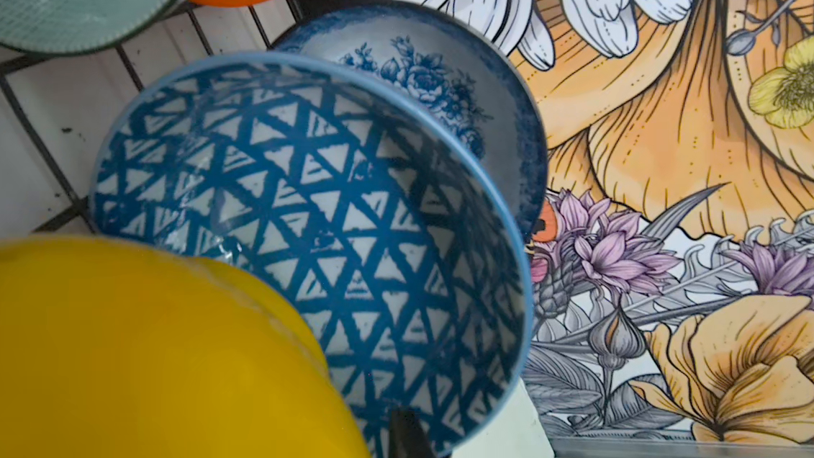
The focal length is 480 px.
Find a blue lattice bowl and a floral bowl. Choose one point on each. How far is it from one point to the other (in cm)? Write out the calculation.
Blue lattice bowl: at (270, 168), depth ≈ 14.1 cm
Floral bowl: at (404, 42), depth ≈ 20.5 cm
Gap in the image plane ≈ 6.7 cm
Depth gap = 20.5 − 14.1 = 6.4 cm
Total distance = √(gap in the image plane² + depth gap²) = √(6.7² + 6.4²) = 9.3 cm
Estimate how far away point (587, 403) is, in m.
0.498
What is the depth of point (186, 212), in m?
0.156
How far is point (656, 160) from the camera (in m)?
0.353
